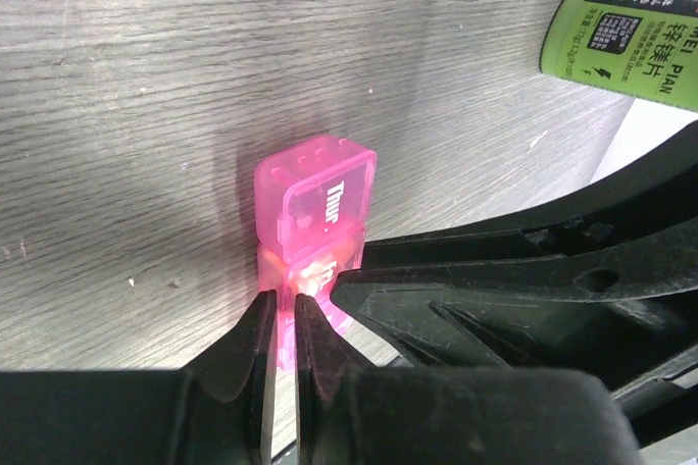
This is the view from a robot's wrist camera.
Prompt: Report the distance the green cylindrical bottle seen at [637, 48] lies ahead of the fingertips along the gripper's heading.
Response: about 12.2 cm

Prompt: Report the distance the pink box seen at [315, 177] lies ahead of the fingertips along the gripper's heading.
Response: about 1.1 cm

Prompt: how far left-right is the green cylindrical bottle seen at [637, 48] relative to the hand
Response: 16.9 cm to the right

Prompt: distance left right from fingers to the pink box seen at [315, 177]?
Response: 1.1 cm to the right

